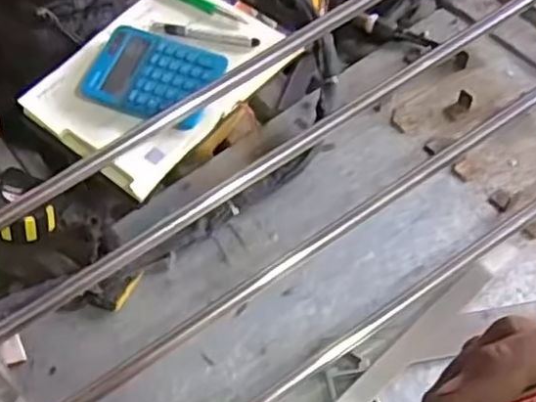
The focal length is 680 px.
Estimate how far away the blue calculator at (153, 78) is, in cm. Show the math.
Endpoints: (105, 42), (218, 79)
Actual size ≈ 13.5 cm
Apparent size = √((218 - 105)² + (79 - 42)²) = 119 px
Depth = focal length × actual size / apparent size = 680 × 13.5 / 119 = 77.1 cm
